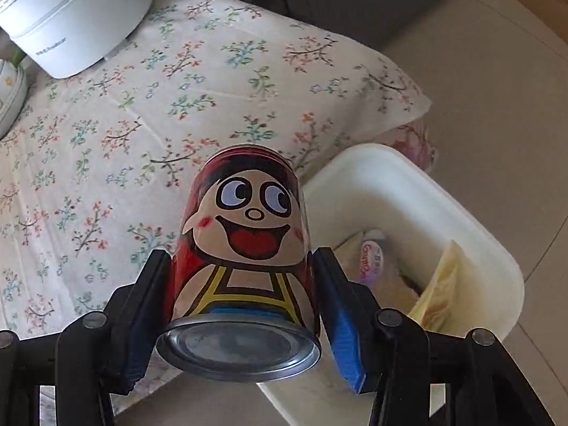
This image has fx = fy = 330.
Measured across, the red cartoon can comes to 1.7 inches.
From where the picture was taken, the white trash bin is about 12.8 inches away.
